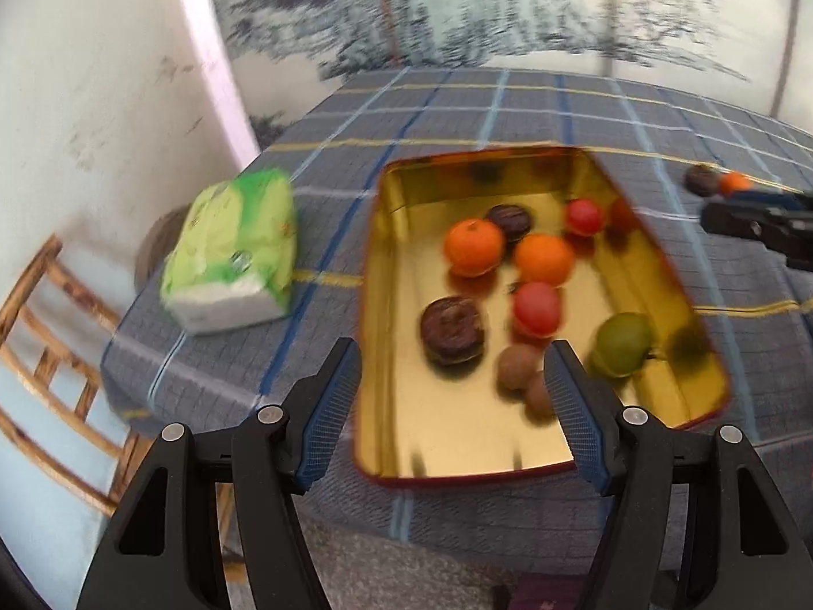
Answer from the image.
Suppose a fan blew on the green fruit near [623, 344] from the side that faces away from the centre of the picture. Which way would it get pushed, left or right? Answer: left
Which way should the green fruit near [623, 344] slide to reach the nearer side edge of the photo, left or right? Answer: right
